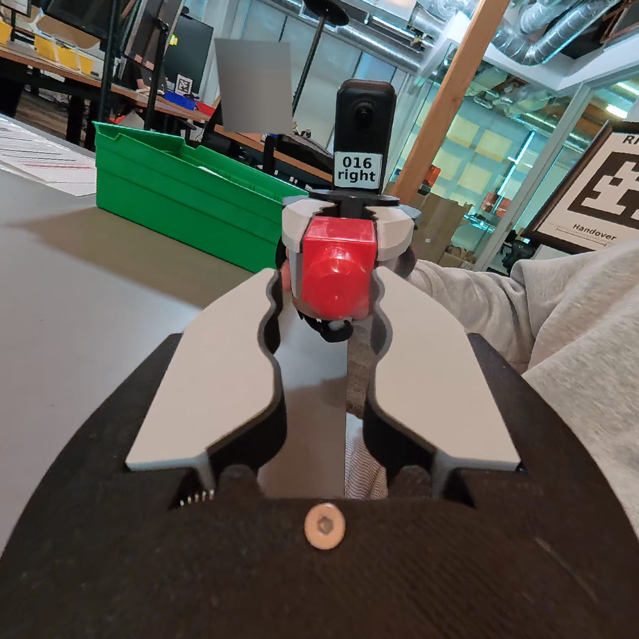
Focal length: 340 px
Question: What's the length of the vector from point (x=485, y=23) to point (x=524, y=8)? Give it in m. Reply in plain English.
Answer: The distance from point (x=485, y=23) to point (x=524, y=8) is 1.350 m.

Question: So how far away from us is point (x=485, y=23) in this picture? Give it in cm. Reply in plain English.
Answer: Point (x=485, y=23) sits 221.9 cm from the camera.

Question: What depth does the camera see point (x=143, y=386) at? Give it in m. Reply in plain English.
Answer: From the viewpoint of this photo, point (x=143, y=386) is 0.080 m away.

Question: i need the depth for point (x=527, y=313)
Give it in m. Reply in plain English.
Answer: The distance from the camera to point (x=527, y=313) is 0.386 m.

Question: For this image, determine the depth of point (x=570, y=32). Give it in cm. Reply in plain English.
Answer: Seen from the camera, point (x=570, y=32) lies at a depth of 268.8 cm.

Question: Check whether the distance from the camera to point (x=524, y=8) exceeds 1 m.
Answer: Yes

